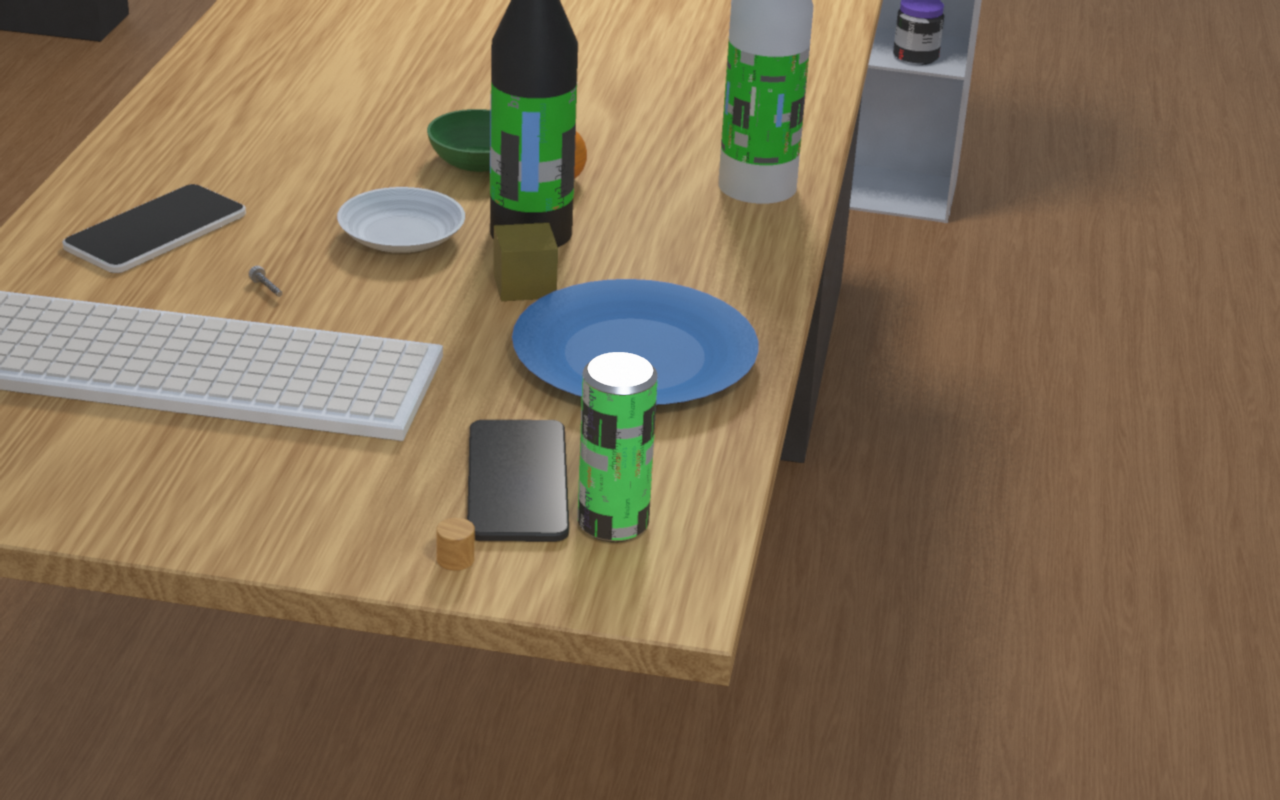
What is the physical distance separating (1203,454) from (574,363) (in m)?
1.574

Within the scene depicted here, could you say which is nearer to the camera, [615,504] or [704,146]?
[615,504]

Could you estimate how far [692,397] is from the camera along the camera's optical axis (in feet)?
5.530

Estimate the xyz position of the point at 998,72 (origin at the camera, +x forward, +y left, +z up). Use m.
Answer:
(4.207, -0.710, 0.649)

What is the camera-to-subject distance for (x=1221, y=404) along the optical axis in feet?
10.427

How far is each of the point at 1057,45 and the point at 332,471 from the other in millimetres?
3040

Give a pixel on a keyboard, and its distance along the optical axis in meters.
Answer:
(213, 366), 1.695 meters

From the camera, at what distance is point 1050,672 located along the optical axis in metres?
2.623

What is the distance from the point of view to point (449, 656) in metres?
2.597

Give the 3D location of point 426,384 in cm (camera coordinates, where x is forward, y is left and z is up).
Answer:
(170.4, 17.1, 1.2)

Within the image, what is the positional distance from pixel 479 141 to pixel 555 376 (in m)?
0.456

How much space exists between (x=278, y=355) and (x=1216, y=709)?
1376mm

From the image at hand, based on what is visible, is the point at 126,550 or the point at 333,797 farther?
the point at 333,797

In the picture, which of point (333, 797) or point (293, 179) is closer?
point (293, 179)

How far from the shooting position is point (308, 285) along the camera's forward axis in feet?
6.061

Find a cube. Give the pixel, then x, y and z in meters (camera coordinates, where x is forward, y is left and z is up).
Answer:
(525, 261), at (1.822, 0.098, 0.119)

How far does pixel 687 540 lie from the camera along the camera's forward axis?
1553 millimetres

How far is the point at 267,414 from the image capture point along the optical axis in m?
1.652

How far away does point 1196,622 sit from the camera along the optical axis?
2.722 m
